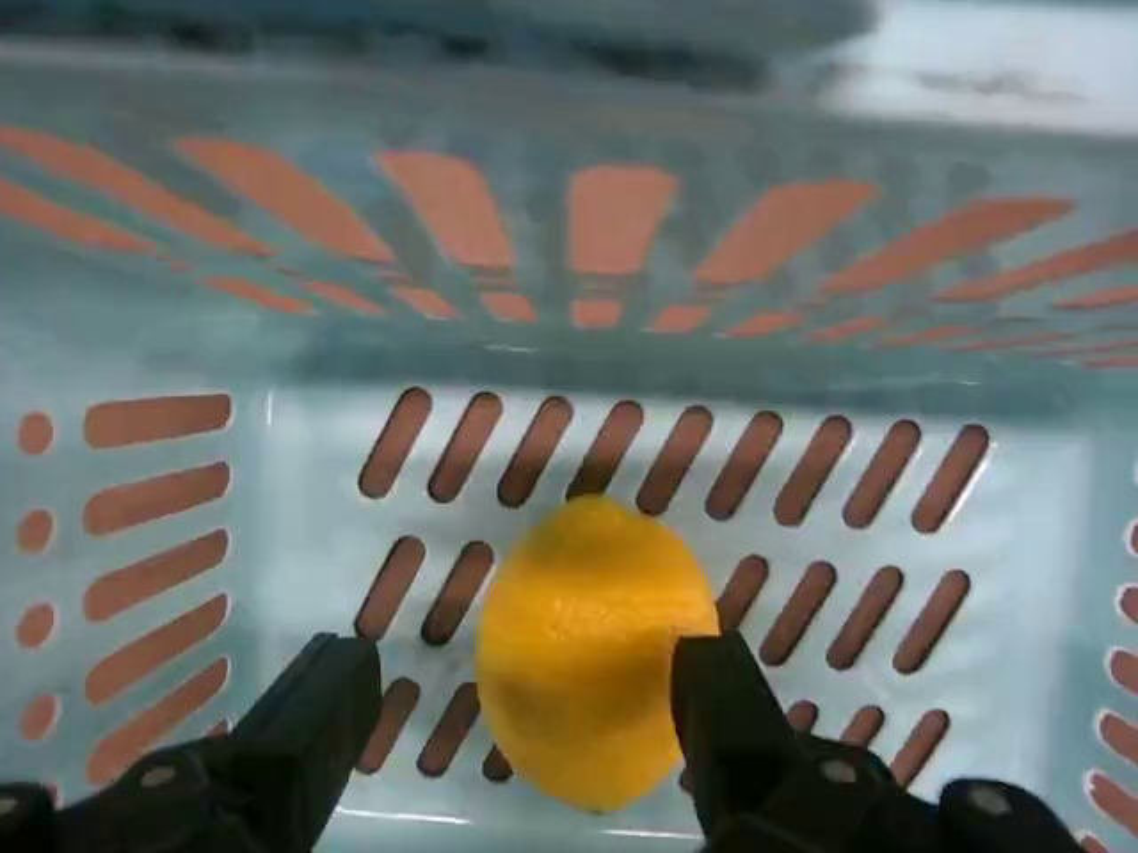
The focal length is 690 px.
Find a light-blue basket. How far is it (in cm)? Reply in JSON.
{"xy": [587, 214], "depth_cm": 7.9}
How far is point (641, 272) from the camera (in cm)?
11.0
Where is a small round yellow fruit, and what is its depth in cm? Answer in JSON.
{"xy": [594, 651], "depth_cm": 16.4}
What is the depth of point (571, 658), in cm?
16.5
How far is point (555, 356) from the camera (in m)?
0.211
